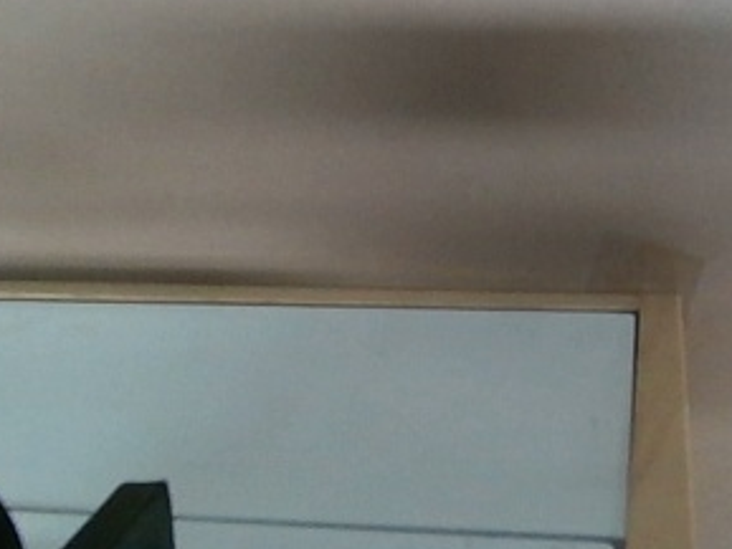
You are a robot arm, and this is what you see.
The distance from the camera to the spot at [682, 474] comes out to 20 cm.
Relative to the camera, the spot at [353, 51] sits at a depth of 27 cm.
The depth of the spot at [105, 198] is 30 cm.
